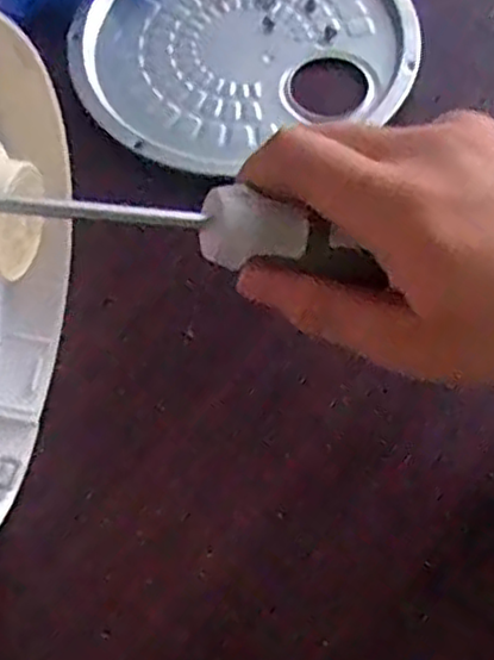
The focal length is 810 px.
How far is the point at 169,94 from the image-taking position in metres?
0.43

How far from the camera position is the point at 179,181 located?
40.5 cm

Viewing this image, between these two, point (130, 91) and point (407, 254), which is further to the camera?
point (130, 91)

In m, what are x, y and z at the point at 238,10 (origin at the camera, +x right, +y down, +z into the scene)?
(-0.004, -0.180, 0.458)

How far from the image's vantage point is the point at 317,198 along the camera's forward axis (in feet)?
0.72

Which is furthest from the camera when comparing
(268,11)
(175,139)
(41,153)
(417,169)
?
(268,11)

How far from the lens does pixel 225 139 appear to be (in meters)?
0.42

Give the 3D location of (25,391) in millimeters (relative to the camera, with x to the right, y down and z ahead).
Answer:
(-95, 26, 353)

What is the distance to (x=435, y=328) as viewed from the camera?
22.4cm

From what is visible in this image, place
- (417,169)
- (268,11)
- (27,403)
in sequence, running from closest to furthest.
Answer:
(417,169) → (27,403) → (268,11)

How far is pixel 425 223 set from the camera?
20.8 cm

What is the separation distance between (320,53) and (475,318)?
0.863 ft

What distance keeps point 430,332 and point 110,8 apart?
1.042ft

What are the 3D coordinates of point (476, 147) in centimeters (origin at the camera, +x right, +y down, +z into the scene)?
(6.3, -5.0, 21.7)

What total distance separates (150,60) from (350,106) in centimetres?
11.3

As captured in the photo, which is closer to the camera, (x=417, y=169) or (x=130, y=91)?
(x=417, y=169)

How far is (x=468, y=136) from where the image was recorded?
0.713 feet

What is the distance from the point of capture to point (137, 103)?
1.403 ft

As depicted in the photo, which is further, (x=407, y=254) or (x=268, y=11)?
(x=268, y=11)

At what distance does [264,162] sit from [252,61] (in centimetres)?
23.8

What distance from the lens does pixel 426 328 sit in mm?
224

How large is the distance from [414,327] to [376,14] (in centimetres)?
28.2

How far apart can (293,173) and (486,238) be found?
0.06 m
